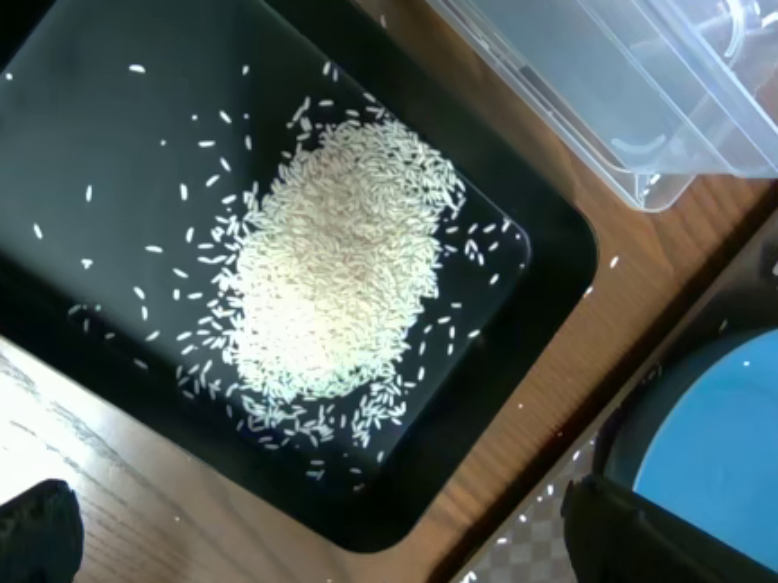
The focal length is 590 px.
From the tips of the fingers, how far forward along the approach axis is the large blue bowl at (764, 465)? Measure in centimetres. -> 20.0 cm
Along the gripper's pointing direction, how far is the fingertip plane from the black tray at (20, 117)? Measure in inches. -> 7.2 in
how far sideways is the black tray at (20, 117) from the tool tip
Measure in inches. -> 4.9 in left
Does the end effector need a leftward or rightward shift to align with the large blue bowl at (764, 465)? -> Right
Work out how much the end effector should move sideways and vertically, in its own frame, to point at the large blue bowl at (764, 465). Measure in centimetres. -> 27.0 cm right and 17.0 cm down
